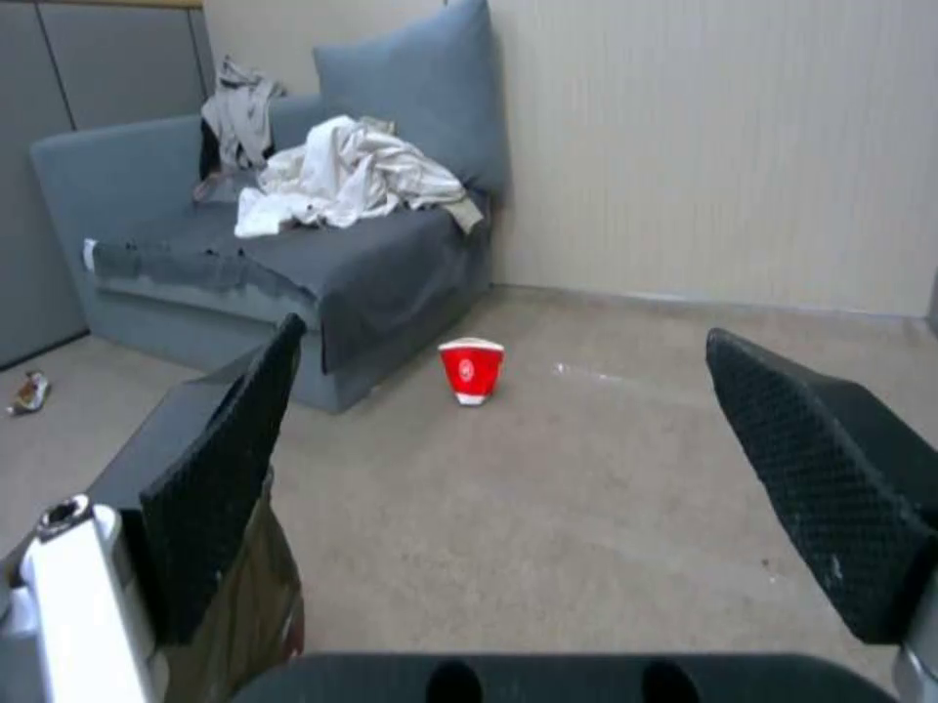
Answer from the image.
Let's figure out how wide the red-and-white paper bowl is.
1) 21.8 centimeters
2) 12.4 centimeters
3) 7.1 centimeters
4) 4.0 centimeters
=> 2
